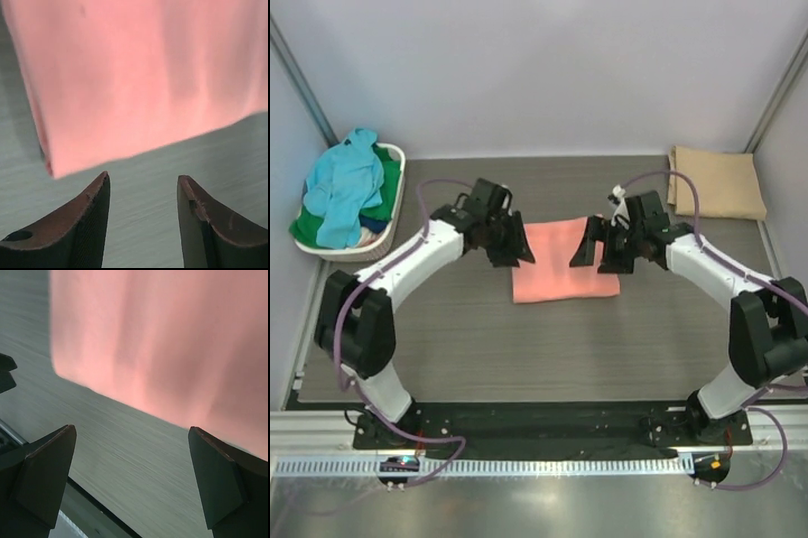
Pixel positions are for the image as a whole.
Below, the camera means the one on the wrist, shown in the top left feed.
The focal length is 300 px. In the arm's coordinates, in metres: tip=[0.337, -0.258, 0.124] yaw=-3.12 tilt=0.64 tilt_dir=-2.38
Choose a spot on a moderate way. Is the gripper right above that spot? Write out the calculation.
Moderate way: pixel (152, 64)
Spot straight below the gripper: (94, 126)
Offset right in the picture ≈ 0.045 m
Offset up in the picture ≈ 0.038 m
Picture right, in the arm's axes = (cos(yaw), sin(yaw)) = (cos(-3.12), sin(-3.12)) = (-1.000, -0.022)
Picture up, in the arm's axes = (-sin(yaw), cos(yaw)) = (0.022, -1.000)
Move = offset right * picture right + offset up * picture up = 0.045 * (-1.000, -0.022) + 0.038 * (0.022, -1.000) = (-0.044, -0.039) m
Goal = tip + move = (0.337, -0.258) + (-0.044, -0.039) = (0.293, -0.297) m
Length of the move = sqrt((-0.044)^2 + (-0.039)^2) = 0.059 m
Lined up (within 0.02 m)? 0.059 >= 0.02, so no
